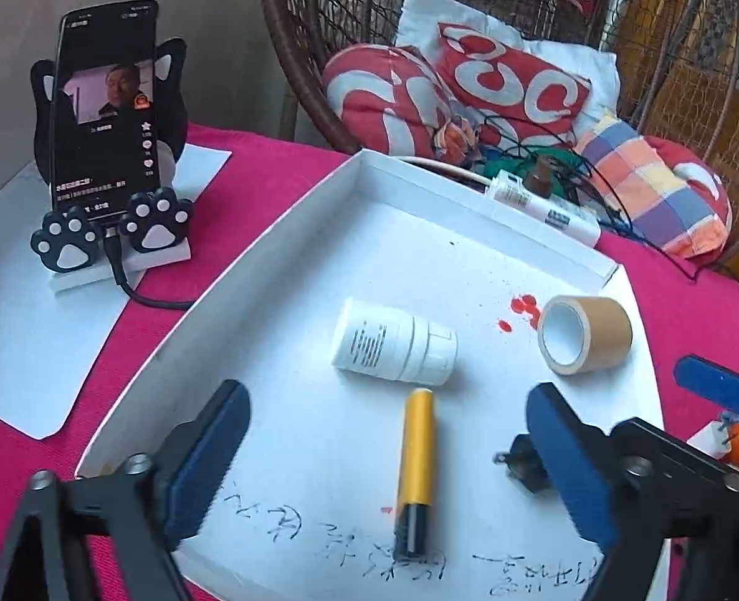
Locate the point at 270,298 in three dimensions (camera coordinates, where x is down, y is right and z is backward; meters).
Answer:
(-0.001, -0.058, -0.218)

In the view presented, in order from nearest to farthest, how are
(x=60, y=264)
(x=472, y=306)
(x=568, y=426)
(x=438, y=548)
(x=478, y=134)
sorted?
(x=568, y=426) < (x=438, y=548) < (x=60, y=264) < (x=472, y=306) < (x=478, y=134)

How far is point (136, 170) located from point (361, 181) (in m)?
0.184

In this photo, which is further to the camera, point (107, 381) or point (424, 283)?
point (424, 283)

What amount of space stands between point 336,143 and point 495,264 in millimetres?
214

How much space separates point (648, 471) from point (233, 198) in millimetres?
303

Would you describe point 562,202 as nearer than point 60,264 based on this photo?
No

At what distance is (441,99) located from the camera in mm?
475

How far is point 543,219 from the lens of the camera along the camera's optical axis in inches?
13.94

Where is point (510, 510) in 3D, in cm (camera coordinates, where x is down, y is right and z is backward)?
(10.5, 6.9, -16.1)

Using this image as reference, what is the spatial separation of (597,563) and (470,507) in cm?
8.6

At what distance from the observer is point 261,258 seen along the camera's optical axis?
203 millimetres

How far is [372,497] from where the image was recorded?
156 mm

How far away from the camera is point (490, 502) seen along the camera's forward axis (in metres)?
0.163

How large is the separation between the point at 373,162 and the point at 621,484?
11.50 inches

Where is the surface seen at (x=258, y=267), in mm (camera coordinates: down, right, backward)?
(-18, -61, -203)

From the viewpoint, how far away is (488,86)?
2.152 ft

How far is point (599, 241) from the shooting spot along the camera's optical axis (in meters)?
0.391

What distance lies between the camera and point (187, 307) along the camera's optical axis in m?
0.203

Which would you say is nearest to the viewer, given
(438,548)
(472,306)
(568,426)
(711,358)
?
(568,426)

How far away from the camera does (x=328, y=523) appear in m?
0.143

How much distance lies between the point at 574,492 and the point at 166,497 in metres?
0.094

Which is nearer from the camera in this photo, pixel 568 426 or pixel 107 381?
pixel 568 426
